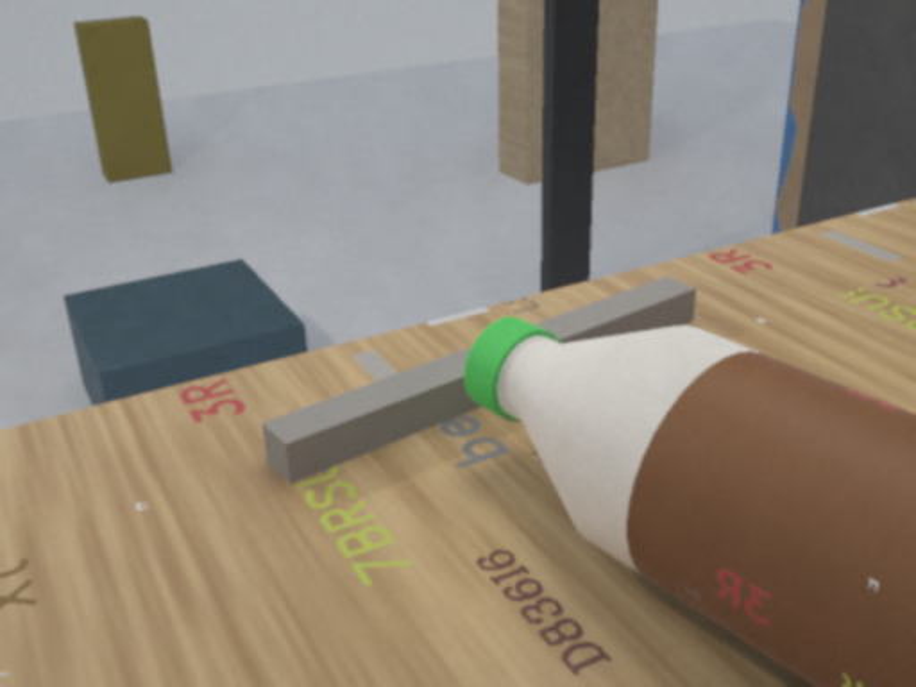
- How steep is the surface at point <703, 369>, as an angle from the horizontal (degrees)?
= 11
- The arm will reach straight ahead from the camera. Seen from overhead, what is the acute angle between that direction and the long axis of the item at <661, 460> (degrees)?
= 39
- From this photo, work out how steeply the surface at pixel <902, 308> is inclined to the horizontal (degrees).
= 0
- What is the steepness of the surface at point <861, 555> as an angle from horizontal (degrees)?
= 54
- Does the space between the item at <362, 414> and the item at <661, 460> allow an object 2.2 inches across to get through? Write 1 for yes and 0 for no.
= 0
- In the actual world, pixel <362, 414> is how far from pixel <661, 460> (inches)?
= 4.7
